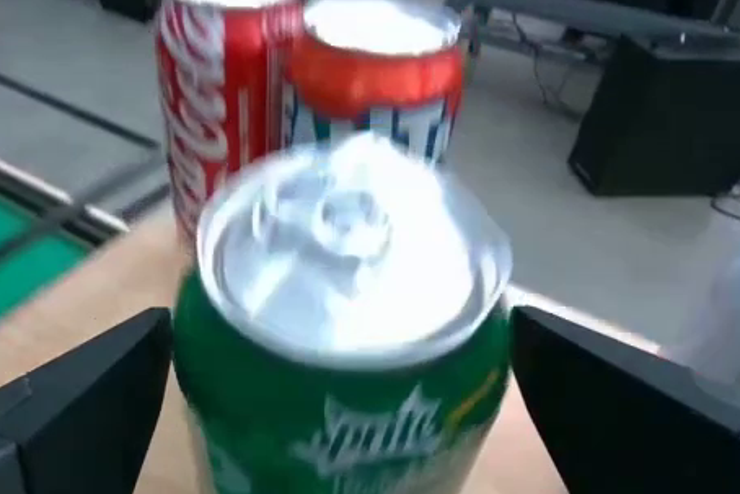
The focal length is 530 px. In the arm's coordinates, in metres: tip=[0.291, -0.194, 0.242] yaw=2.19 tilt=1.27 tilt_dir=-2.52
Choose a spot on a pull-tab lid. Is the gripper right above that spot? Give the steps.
Pull-tab lid: at (344, 235)
Spot straight below the gripper: (352, 334)
Error right in the image ~ -0.004 m
Error up in the image ~ -0.008 m, after correcting for the viewing angle (in raw pixels, the point is above the landing spot)
Image right, in the arm's axes = (cos(yaw), sin(yaw)) = (cos(2.19), sin(2.19)) = (-0.580, 0.814)
Image up, in the arm's axes = (-sin(yaw), cos(yaw)) = (-0.814, -0.580)
Move = error right * image right + error up * image up = -0.004 * (-0.580, 0.814) + (-0.008) * (-0.814, -0.580) = (0.009, 0.001) m
Goal = tip + move = (0.291, -0.194) + (0.009, 0.001) = (0.300, -0.193) m
Distance to move = sqrt(0.009**2 + 0.001**2) = 0.009 m
Lined up (within 0.02 m)? 0.009 < 0.02, so yes
